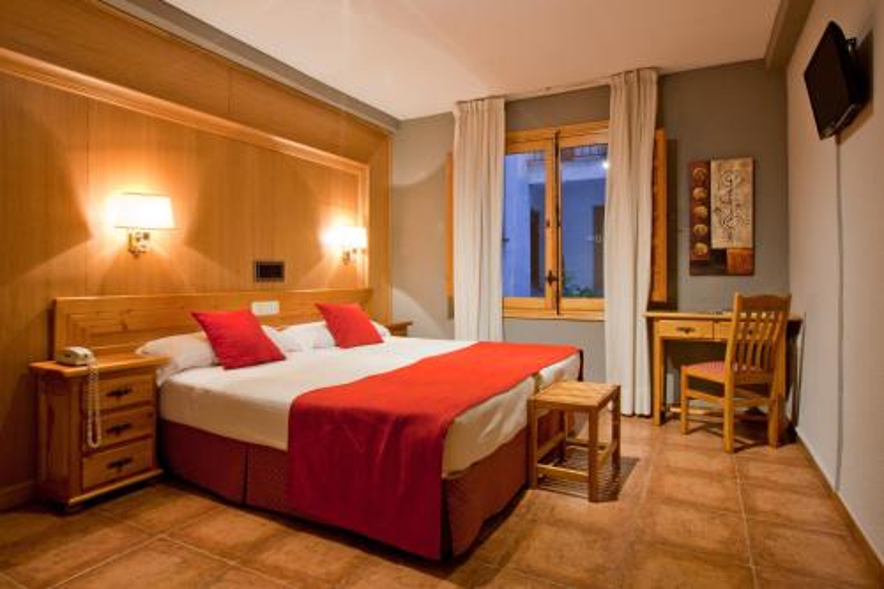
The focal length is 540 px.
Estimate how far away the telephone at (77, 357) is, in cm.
258.6
